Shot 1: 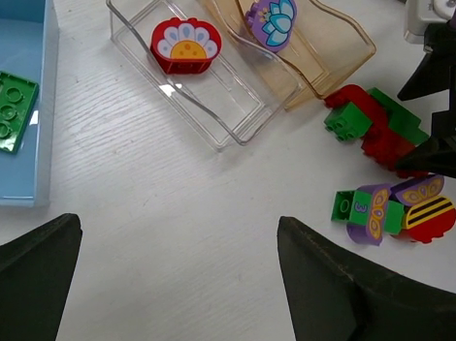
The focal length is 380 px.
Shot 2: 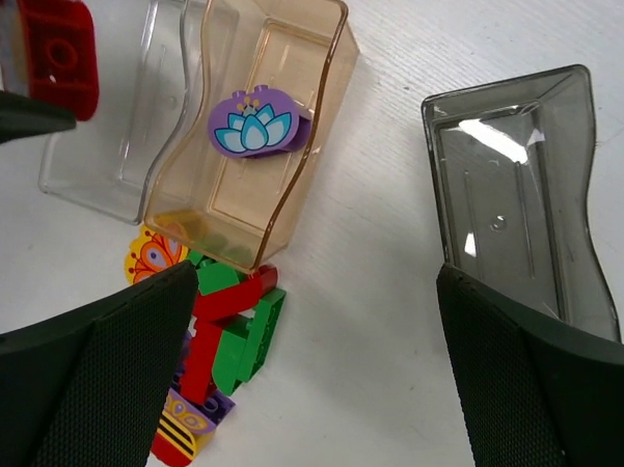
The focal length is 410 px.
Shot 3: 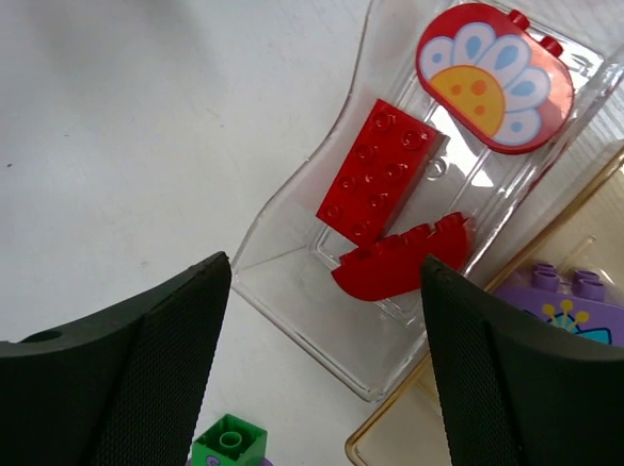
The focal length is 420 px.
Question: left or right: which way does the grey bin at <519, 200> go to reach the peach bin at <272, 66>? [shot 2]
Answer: left

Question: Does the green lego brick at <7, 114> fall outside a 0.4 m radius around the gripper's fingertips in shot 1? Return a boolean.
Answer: false

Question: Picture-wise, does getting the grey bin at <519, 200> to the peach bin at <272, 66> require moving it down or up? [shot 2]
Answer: up

